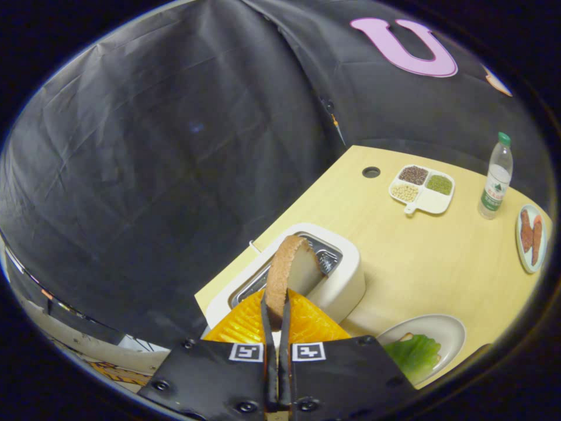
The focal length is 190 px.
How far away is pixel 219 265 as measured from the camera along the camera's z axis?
2.572 feet

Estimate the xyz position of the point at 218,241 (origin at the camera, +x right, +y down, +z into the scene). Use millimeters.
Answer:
(-254, 142, 744)

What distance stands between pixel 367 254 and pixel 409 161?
1.242 ft

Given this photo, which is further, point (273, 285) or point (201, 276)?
point (201, 276)

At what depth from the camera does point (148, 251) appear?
601mm

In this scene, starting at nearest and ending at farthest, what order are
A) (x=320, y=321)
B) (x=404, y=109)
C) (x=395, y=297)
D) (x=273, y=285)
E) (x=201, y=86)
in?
(x=320, y=321) → (x=273, y=285) → (x=395, y=297) → (x=404, y=109) → (x=201, y=86)

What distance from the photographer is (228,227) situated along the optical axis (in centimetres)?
74.7

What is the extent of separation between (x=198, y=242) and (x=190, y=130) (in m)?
0.482

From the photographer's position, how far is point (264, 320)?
91 mm

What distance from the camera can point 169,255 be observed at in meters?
0.655

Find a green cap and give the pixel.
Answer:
(504, 139)

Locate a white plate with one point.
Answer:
(446,334)

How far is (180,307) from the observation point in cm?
77.1

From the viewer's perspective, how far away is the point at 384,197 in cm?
42.3

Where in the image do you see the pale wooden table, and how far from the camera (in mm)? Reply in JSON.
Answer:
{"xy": [425, 262], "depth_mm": 266}

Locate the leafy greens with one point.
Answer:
(413, 354)

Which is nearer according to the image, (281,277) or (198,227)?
(281,277)

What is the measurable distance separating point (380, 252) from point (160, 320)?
1.130m

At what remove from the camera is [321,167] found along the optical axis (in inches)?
30.98

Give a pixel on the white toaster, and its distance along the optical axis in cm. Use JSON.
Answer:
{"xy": [340, 289], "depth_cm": 16.6}

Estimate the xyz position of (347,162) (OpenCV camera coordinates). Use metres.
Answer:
(0.226, -0.185, 0.599)

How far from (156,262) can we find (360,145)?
99.5 centimetres
